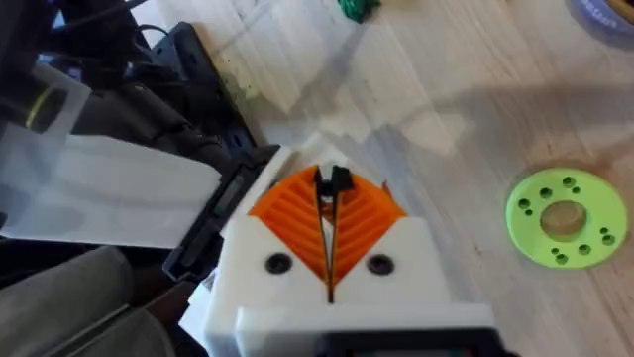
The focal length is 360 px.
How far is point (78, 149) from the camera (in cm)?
16.1
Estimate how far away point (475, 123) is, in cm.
34.1
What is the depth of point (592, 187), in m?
0.30
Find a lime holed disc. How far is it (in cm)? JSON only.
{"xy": [576, 249], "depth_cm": 31.1}
